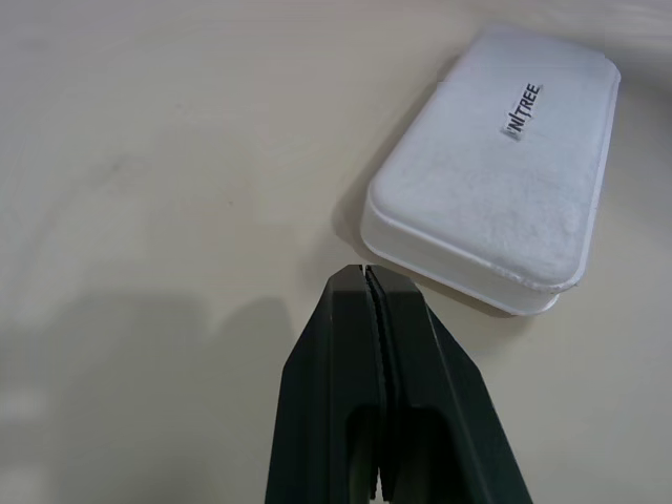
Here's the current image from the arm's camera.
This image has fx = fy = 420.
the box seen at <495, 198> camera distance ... 15 centimetres.
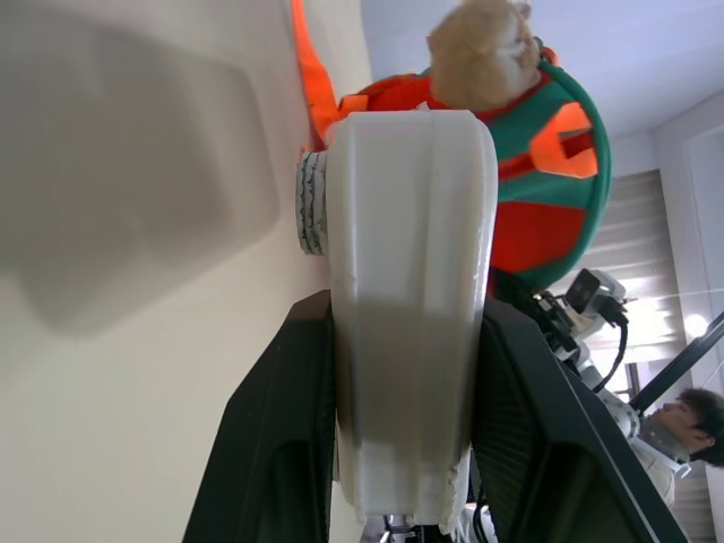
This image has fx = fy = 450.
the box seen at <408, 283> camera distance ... 7 centimetres.
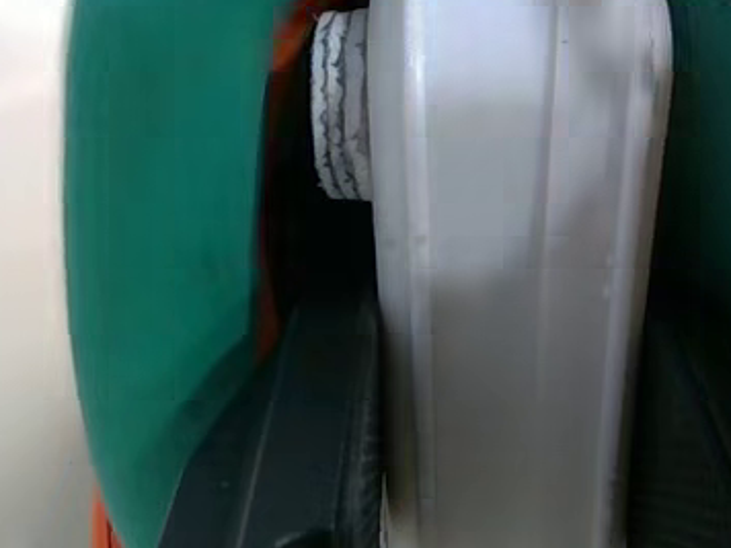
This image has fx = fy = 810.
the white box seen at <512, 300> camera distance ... 7 centimetres.
